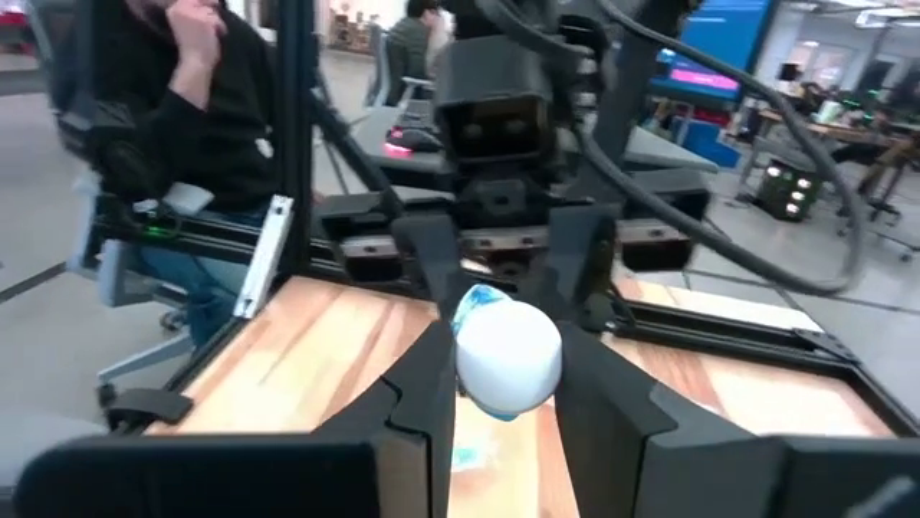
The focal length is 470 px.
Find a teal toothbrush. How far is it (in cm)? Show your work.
Position in the image: (506, 353)
Edges: (479, 407), (527, 304)
Span in the image = sqrt((527 - 479)^2 + (407 - 304)^2) = 114 px
True span ≈ 2.4 cm
Depth = focal length * true span / span in the image = 470 * 2.4 / 114 = 9.9 cm
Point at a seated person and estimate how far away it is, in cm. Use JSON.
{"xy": [160, 87], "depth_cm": 66.4}
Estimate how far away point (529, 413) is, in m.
0.460
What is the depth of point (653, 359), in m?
0.573
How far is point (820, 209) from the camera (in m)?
4.435
